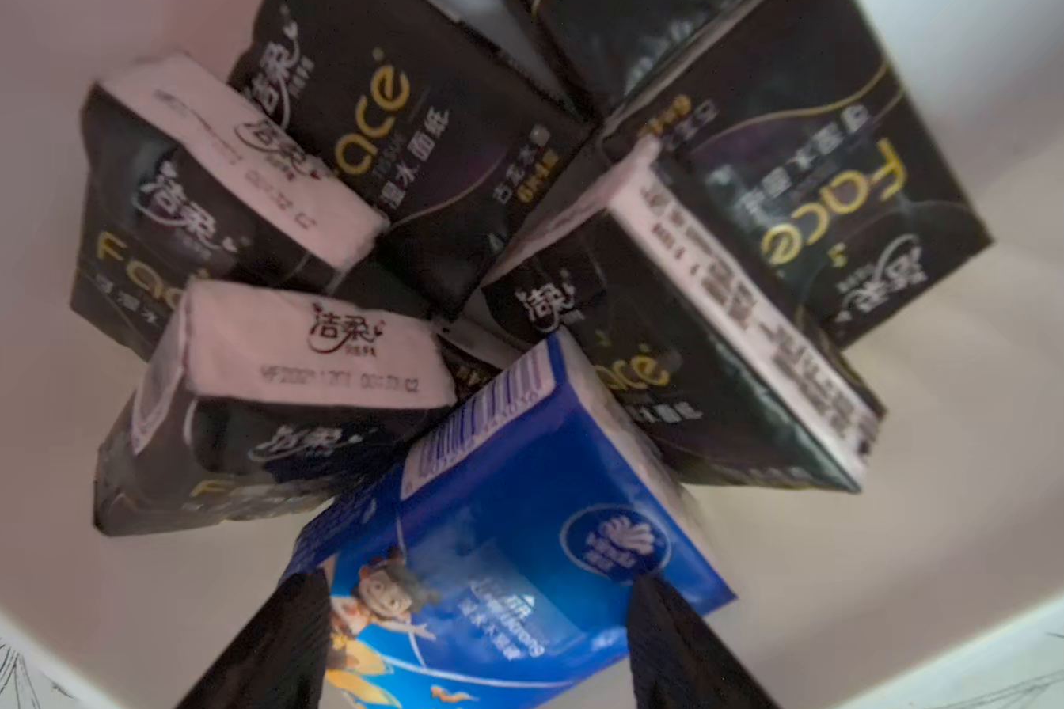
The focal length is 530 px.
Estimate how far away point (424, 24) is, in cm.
9.3
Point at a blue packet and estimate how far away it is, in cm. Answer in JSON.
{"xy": [482, 559], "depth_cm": 9.1}
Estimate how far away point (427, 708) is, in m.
0.105
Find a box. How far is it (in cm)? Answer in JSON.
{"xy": [387, 88], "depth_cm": 9.6}
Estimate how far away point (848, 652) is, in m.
0.084
